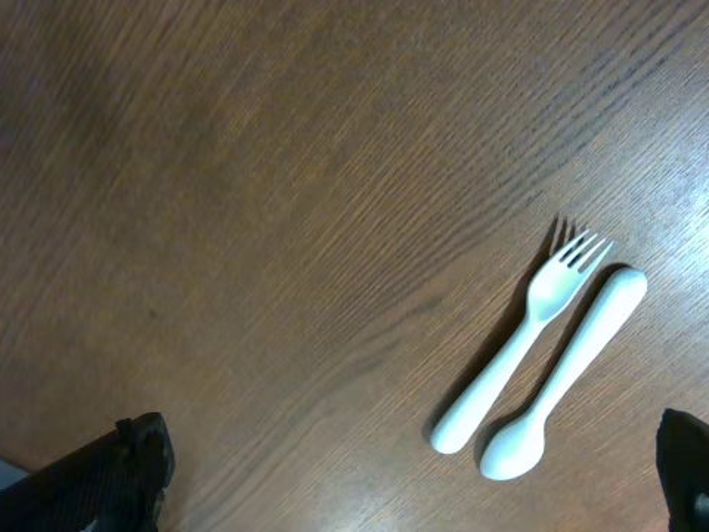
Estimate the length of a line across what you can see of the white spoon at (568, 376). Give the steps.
Physical span: about 15.5 cm
Endpoints: (494, 479), (643, 273)
Span in pixels = sqrt((643 - 494)^2 + (479 - 273)^2) = 254 px
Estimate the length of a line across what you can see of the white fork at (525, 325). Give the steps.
Physical span: about 15.5 cm
Endpoints: (435, 447), (593, 235)
Span in pixels = sqrt((593 - 435)^2 + (447 - 235)^2) = 264 px
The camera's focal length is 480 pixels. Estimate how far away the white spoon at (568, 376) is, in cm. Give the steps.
Depth = focal length * physical span / span in pixels = 480 * 15.5 / 254 = 29.3 cm
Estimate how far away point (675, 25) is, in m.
0.22
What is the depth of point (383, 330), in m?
0.27
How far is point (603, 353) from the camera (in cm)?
27.7
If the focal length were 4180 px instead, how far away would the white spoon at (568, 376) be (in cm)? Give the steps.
Depth = focal length * physical span / span in pixels = 4180 * 15.5 / 254 = 255.1 cm
